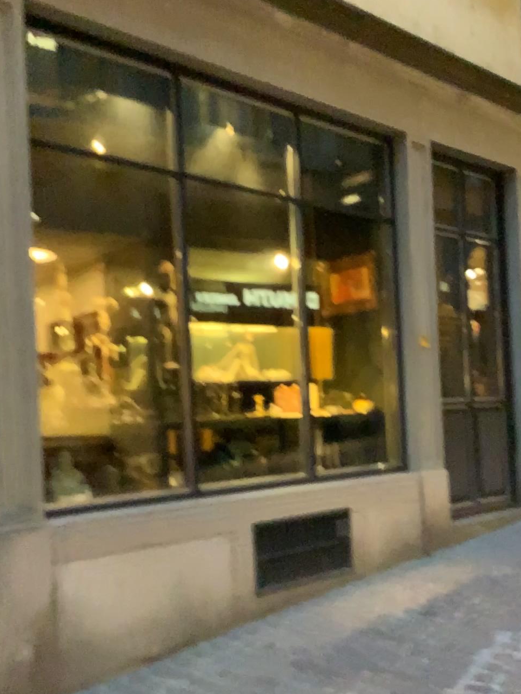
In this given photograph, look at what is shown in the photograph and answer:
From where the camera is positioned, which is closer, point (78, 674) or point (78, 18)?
point (78, 674)

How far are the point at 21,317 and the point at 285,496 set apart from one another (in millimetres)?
1606

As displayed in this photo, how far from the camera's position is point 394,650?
3462 millimetres

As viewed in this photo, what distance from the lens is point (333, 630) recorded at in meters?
3.78

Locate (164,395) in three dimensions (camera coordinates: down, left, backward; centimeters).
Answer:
(23, 46, -412)

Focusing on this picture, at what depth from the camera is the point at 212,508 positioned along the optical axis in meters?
3.86

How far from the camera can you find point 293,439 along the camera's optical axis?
15.0ft

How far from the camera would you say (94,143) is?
426cm

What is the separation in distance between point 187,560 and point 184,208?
1.60 m

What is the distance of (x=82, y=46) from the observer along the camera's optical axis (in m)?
3.69

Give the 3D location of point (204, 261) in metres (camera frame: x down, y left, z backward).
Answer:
(-0.40, 0.26, -4.08)

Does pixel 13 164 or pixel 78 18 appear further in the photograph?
pixel 78 18

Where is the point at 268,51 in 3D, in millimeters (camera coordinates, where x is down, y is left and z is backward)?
(-1458, -42, -4363)

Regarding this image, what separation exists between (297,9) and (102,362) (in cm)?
206

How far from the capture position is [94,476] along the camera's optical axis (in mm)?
4063

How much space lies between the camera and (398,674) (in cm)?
320

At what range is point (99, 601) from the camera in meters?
3.36

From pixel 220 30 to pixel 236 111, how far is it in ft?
1.44

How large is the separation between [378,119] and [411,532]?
236 centimetres

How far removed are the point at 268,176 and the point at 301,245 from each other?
39cm
